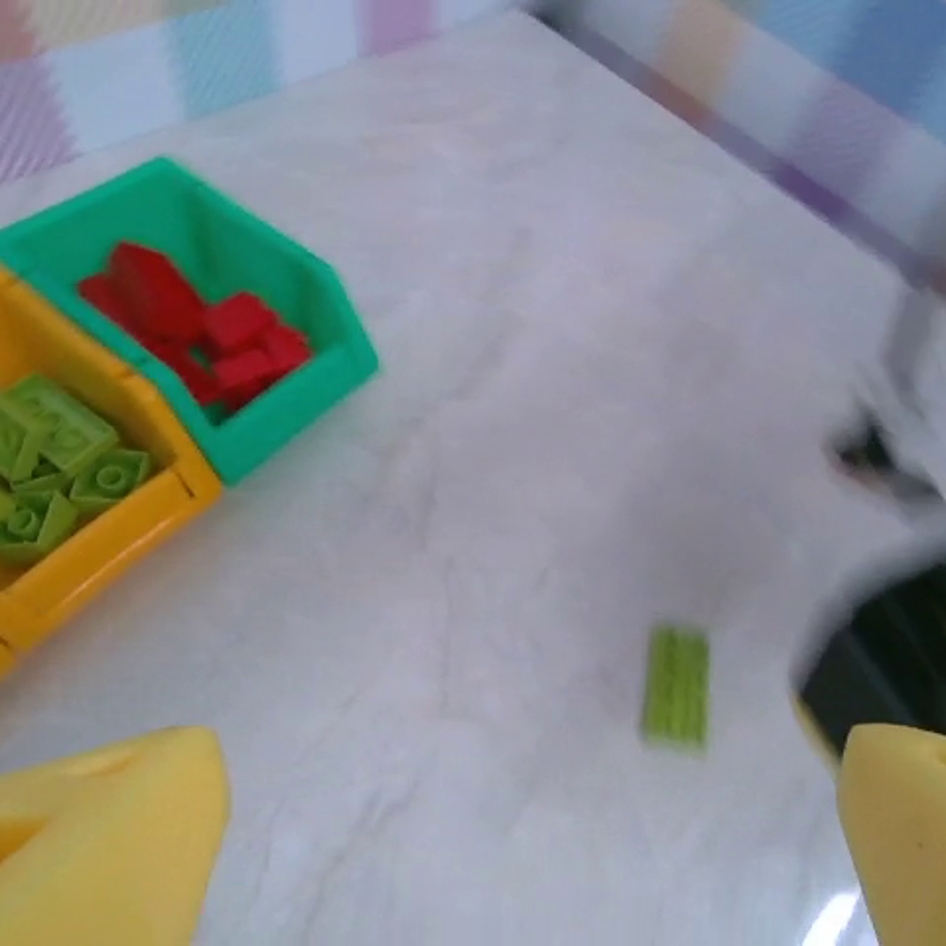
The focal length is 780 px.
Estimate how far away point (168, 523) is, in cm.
38.9
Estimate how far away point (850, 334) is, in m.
0.596
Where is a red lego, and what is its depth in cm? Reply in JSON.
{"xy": [166, 306], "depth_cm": 44.8}
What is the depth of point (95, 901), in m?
0.067
